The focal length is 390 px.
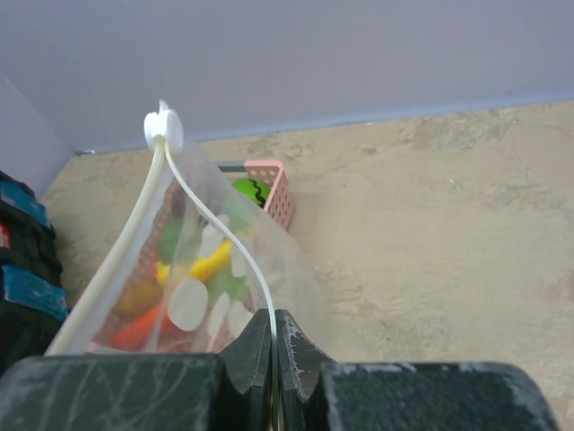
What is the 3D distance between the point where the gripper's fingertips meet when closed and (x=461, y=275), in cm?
35.7

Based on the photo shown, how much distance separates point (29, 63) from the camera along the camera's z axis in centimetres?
74.5

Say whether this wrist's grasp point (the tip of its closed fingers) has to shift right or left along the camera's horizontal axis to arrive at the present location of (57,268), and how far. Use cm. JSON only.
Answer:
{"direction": "left", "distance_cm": 38.1}

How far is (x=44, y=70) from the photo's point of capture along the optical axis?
75.0cm

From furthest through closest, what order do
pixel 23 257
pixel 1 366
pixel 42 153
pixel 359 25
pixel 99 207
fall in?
pixel 42 153
pixel 99 207
pixel 359 25
pixel 23 257
pixel 1 366

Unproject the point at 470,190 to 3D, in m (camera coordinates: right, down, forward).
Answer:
(0.237, -0.032, 0.507)

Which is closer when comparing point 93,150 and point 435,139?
point 435,139

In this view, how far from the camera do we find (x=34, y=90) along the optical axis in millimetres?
797

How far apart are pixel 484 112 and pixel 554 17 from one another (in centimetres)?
13.9

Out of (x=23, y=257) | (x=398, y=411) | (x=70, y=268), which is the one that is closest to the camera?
(x=398, y=411)

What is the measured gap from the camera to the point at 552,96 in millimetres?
571

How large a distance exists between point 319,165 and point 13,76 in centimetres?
66.2

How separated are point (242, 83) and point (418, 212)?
37.4 centimetres

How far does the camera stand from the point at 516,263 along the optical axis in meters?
0.429

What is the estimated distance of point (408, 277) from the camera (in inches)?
17.99

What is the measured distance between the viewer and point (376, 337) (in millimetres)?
424

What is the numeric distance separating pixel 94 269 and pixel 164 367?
67.5cm

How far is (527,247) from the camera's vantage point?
436mm

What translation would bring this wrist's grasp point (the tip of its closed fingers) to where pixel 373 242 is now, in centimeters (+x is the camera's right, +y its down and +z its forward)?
(11.6, -0.3, 35.7)

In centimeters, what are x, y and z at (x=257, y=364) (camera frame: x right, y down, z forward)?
(-0.7, 3.3, 8.6)

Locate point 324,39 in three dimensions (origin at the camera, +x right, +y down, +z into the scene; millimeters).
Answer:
(55, -263, 584)

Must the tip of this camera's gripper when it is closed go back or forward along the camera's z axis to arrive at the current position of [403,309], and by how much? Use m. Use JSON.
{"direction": "forward", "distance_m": 0.289}

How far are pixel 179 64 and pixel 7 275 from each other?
426 millimetres

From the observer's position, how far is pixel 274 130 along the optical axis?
2.378 ft

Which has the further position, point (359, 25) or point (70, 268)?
point (70, 268)

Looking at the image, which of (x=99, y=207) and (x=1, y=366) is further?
(x=99, y=207)

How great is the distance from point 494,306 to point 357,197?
22.7 centimetres
